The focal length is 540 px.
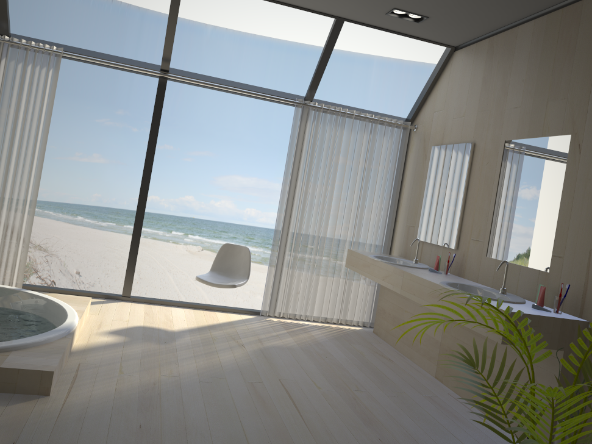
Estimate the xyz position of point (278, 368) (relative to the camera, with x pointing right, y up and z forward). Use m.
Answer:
(-0.12, -1.00, 3.77)

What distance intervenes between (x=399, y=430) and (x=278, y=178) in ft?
41.1

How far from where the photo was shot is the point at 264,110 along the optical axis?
15.2 metres

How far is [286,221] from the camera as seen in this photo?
5.14 meters

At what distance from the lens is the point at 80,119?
1391cm

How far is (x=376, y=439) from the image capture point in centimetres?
291

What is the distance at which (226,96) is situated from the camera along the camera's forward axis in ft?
49.3

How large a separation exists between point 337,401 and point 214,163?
12.3m

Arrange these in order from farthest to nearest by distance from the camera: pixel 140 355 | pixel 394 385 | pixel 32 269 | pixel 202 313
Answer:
1. pixel 32 269
2. pixel 202 313
3. pixel 394 385
4. pixel 140 355

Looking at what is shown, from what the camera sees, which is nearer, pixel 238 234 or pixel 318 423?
pixel 318 423

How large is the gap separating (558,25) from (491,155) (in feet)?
3.31

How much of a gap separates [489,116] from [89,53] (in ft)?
11.2

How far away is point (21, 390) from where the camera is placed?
2706 mm

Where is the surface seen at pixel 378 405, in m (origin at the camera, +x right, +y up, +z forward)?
(0.51, -1.13, 3.40)

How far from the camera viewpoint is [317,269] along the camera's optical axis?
17.2 ft

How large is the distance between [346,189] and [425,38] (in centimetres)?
155

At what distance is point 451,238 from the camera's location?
4429 millimetres

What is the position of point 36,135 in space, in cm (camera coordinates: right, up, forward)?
(-221, 73, 452)

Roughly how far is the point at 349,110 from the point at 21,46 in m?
2.95

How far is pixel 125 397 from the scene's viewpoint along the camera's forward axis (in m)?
2.88

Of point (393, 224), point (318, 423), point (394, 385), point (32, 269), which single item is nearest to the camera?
point (318, 423)

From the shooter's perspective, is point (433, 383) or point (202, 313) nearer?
point (433, 383)

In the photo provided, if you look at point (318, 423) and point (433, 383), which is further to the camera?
point (433, 383)
